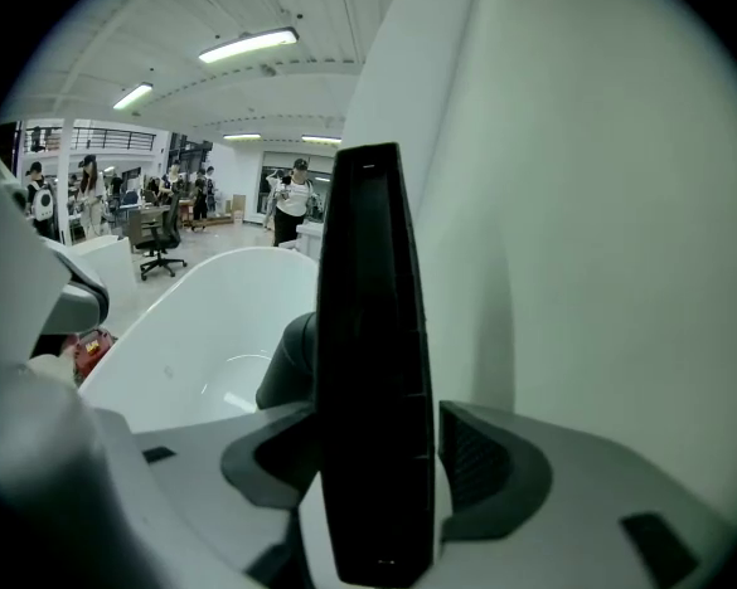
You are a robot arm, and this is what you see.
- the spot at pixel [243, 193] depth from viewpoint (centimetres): 534.5
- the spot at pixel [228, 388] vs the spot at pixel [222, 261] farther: spot at pixel [222, 261]
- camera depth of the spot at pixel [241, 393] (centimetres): 71.4
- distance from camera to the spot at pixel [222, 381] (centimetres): 74.0
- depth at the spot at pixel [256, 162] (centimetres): 494.4
